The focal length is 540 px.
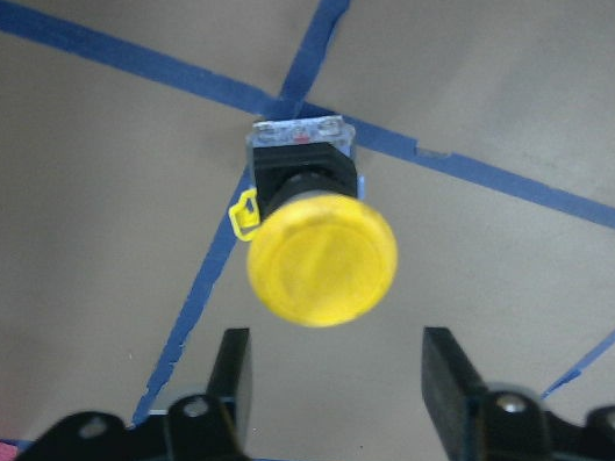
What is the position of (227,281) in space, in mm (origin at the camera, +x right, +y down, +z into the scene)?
(-36, 23, 244)

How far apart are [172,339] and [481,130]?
0.557 ft

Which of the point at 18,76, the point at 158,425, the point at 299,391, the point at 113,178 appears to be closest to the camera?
the point at 158,425

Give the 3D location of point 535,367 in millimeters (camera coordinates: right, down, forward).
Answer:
(138, 83, 333)

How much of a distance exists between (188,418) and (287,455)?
0.273 m

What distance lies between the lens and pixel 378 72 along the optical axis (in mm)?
190

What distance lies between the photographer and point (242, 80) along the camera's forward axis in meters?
0.184

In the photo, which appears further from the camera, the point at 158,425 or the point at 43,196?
the point at 43,196

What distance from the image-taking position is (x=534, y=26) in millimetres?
188

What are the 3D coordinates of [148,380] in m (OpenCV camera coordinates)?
(-0.082, 0.078, 0.281)

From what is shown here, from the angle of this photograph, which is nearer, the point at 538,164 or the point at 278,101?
the point at 278,101

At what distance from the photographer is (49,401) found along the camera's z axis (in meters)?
0.280

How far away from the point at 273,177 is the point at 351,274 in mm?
46

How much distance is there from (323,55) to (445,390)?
11.4 centimetres

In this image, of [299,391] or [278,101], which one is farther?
[299,391]

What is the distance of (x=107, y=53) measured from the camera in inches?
6.71

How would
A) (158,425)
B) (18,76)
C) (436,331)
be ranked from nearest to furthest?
(158,425), (436,331), (18,76)

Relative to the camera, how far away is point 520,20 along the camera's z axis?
7.32 inches

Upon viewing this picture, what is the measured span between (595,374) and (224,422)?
0.320m

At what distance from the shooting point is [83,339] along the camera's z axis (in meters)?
0.254

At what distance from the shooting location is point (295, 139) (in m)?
0.185

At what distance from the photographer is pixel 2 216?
20.3 centimetres

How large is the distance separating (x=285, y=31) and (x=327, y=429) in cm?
25.1
